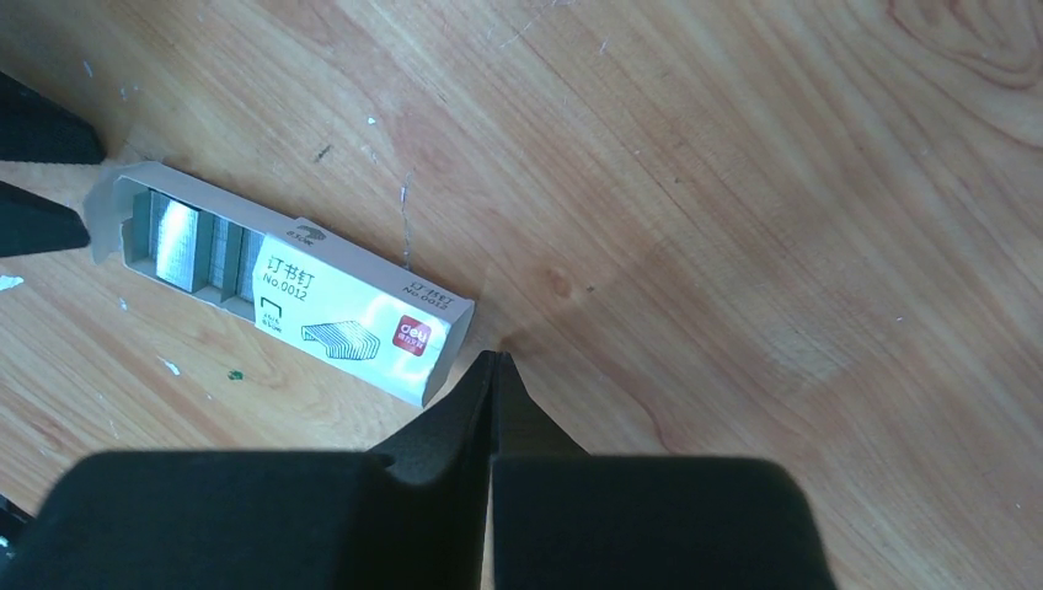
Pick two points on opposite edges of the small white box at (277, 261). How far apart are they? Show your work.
Real size ≈ 3.1 cm
Opposite edges: (251, 321), (297, 219)
Size in the image = √((297 − 251)² + (321 − 219)²) = 112 px
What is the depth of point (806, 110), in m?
0.114
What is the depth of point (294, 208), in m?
0.149
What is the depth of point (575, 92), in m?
0.122
